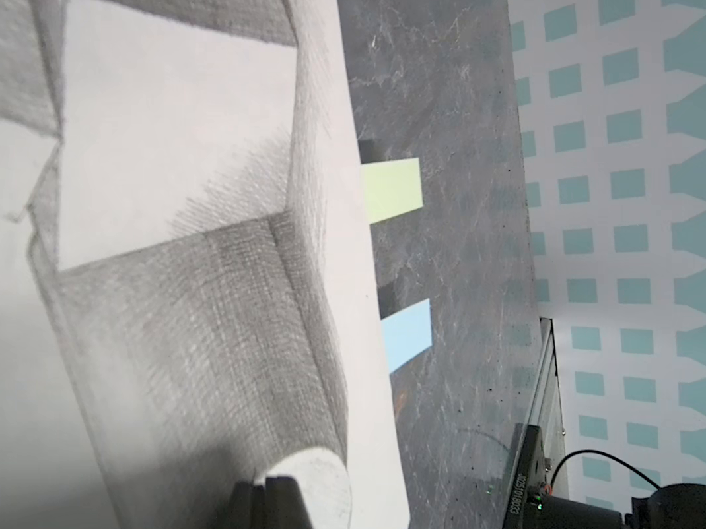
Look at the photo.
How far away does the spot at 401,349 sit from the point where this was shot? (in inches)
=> about 8.1 inches
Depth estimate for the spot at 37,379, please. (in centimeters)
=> about 5.5 centimeters
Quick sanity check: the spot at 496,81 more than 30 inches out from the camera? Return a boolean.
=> false
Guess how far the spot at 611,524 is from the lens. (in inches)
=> about 14.2 inches
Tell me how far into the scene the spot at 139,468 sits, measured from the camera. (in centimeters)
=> about 7.0 centimeters
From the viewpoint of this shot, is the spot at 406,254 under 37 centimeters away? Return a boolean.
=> true
